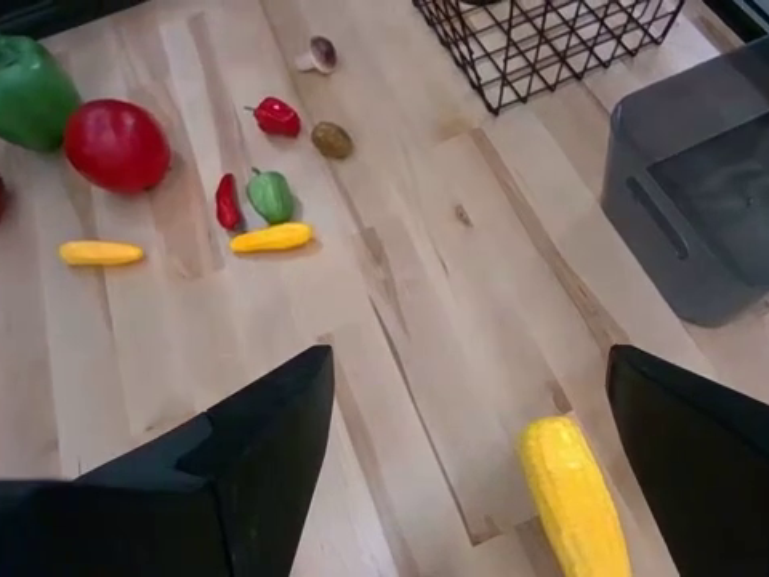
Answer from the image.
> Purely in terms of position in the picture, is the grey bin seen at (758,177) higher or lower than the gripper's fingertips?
The grey bin seen at (758,177) is higher in the picture.
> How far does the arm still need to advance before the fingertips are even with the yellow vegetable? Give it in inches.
4.6 inches along the approach axis.
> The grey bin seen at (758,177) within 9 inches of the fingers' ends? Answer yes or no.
No
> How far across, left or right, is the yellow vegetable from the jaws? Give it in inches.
Probably 2.3 inches to the right.
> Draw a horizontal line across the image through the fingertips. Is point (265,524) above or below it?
Point (265,524) appears below the fingertips in the image.
